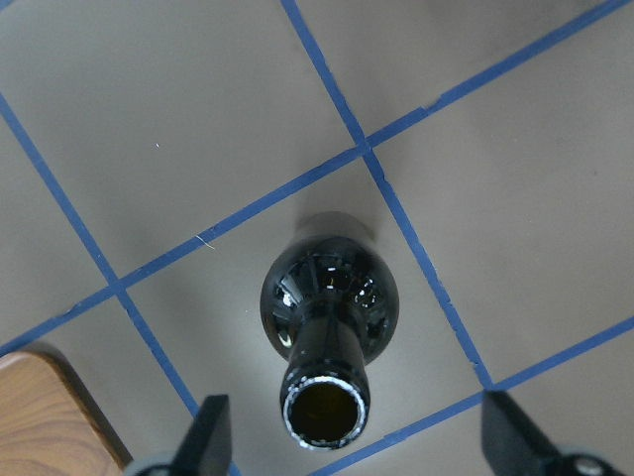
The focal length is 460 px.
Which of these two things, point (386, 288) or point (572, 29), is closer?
point (386, 288)

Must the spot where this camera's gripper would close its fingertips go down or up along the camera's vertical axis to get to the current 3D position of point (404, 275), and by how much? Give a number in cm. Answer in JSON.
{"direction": "up", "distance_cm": 2.7}

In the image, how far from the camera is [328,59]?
35.8 centimetres

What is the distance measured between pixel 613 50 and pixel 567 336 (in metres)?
0.231

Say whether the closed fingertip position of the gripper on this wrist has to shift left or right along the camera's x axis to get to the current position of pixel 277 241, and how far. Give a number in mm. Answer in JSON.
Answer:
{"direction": "left", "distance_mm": 46}

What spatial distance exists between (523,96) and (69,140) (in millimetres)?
364

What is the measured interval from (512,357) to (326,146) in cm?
23.9

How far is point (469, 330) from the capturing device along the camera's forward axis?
39.1 cm

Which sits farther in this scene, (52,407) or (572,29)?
(52,407)

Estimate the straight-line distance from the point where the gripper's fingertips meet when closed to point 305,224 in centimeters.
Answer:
23.2

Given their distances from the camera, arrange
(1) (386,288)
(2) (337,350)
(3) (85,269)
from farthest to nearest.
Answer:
1. (3) (85,269)
2. (1) (386,288)
3. (2) (337,350)

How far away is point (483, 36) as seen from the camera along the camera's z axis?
352 millimetres

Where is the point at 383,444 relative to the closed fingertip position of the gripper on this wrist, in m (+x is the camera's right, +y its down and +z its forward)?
(0.046, 0.127, 0.251)

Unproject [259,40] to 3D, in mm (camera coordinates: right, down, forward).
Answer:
(-47, -153, 357)

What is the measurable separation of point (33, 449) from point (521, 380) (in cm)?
44.5

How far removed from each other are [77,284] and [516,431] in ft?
1.242

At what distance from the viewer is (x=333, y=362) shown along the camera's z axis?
0.506 ft

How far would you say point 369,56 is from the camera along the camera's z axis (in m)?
0.357

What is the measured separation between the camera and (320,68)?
36.0cm

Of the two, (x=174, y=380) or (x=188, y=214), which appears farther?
(x=174, y=380)

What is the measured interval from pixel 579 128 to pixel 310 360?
317 millimetres

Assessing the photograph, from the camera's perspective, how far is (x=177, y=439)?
418 millimetres

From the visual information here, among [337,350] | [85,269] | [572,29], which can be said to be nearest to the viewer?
[337,350]

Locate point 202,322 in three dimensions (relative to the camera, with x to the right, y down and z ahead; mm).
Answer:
(-101, 73, 398)

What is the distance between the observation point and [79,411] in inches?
16.23

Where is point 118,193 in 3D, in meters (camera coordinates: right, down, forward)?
(-0.166, -0.037, 0.382)

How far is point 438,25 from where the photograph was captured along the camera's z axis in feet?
1.153
